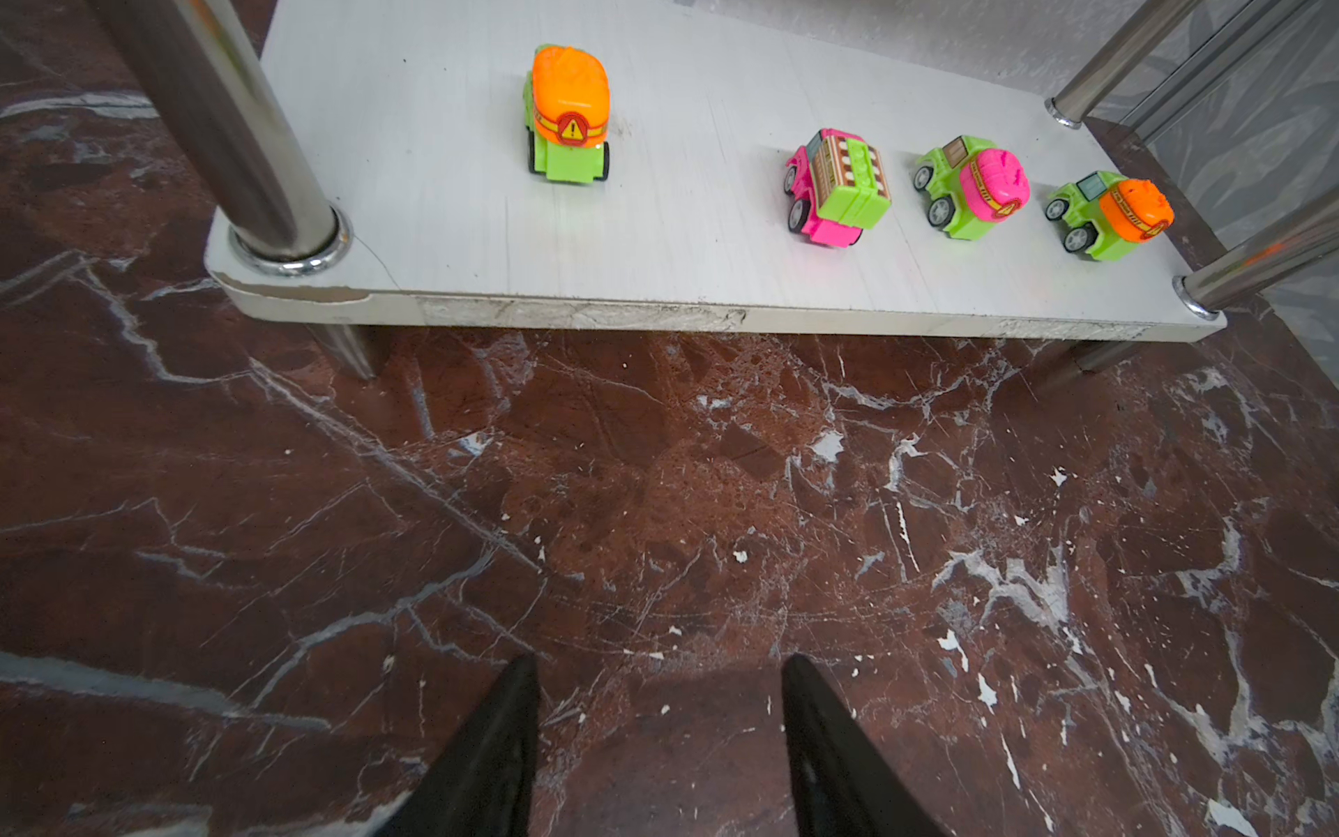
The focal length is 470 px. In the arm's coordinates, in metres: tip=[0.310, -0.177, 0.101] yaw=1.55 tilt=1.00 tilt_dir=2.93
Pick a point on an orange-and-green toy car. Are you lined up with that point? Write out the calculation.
Orange-and-green toy car: at (565, 82)
Spot straight below the gripper: (593, 692)
Gap right in the image ≈ -0.035 m
Gap up in the image ≈ 0.163 m
Image right, in the arm's axes = (cos(yaw), sin(yaw)) = (cos(1.55), sin(1.55)) = (0.021, 1.000)
Image up, in the arm's axes = (-sin(yaw), cos(yaw)) = (-1.000, 0.021)
Move = gap right × image right + gap up × image up = -0.035 × (0.021, 1.000) + 0.163 × (-1.000, 0.021) = (-0.164, -0.032) m
Target = tip + move = (0.310, -0.177) + (-0.164, -0.032) = (0.146, -0.209) m
Distance to move = √((-0.164)² + (-0.032)²) = 0.167 m
Lined up (within 0.02 m)? 0.167 ≥ 0.02, so no
